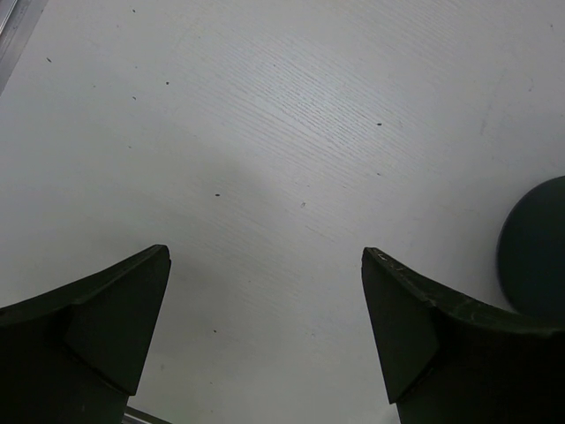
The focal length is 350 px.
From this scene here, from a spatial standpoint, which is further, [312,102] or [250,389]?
[250,389]

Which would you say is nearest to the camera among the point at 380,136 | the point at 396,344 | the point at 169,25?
the point at 396,344

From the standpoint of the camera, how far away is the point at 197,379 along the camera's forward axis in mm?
318

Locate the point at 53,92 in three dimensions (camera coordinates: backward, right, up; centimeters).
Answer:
(-27.4, -17.8, 9.9)

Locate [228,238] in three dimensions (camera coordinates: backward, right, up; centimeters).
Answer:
(-30.6, -4.2, -2.0)

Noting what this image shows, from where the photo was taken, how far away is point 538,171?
13.30 inches

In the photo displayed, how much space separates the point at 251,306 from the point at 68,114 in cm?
22.3

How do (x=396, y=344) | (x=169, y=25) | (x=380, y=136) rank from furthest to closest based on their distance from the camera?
(x=380, y=136) > (x=169, y=25) > (x=396, y=344)

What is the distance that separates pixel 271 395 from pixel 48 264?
232 millimetres

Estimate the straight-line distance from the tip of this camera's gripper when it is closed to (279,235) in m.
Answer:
0.162

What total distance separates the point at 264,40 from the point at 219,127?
0.083m

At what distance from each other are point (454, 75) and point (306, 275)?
0.748 ft

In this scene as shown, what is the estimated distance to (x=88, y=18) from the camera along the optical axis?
27.2 cm

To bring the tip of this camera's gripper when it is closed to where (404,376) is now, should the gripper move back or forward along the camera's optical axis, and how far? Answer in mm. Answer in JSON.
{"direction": "back", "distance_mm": 51}

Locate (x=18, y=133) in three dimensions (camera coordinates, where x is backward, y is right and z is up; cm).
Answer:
(-27.5, -20.7, 6.5)

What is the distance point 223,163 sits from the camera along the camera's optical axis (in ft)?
0.977

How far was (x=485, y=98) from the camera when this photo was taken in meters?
0.322

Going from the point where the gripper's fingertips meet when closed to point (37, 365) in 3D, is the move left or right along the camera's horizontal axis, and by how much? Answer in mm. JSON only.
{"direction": "left", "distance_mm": 44}

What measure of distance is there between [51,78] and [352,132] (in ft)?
0.829

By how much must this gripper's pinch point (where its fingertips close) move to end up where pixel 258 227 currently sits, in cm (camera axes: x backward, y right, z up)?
(-15.9, -1.0, 0.6)

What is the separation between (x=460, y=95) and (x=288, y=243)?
210mm

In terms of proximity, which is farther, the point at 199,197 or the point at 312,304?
the point at 312,304

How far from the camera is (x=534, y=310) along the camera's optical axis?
312 millimetres

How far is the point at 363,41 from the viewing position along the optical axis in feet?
0.988

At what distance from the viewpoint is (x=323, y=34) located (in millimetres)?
296

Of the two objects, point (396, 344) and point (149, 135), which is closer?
point (396, 344)

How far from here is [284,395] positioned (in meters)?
0.331
